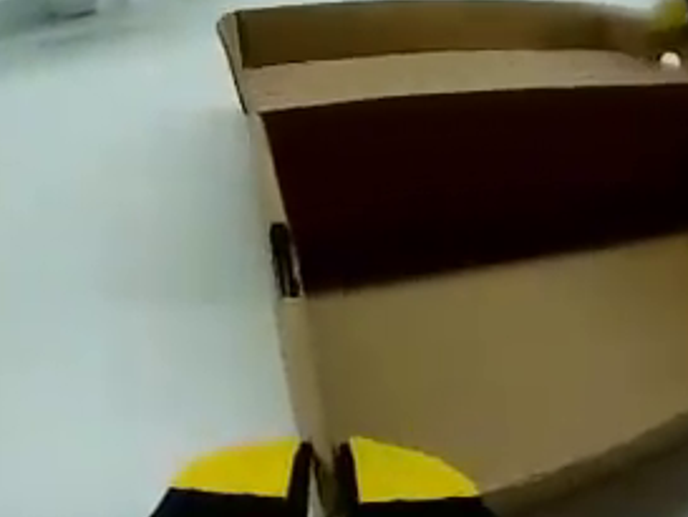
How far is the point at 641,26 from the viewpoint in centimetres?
31.7

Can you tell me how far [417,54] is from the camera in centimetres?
32.0

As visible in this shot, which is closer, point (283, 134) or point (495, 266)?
point (283, 134)

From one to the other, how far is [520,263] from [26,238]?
0.275 m

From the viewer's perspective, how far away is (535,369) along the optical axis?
0.217 meters

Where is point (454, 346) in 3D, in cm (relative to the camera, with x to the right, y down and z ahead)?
(4.8, 3.9, 22.7)

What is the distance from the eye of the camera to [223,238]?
0.280 m

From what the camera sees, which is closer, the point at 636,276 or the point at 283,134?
the point at 283,134

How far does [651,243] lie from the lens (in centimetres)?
26.8

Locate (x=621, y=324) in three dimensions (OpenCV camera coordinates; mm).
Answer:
(134, 35, 233)

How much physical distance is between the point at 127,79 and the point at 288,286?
33.4 cm

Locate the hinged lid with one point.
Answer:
[477, 51]

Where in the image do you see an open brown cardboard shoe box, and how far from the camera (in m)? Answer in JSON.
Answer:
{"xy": [555, 346], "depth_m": 0.225}

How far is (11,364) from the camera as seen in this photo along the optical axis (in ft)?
0.721

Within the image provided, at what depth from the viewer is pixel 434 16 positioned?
32.2 cm

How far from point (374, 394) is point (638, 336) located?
0.131m

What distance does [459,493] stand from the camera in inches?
3.46

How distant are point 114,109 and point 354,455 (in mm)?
345

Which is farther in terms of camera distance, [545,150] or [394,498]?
[545,150]
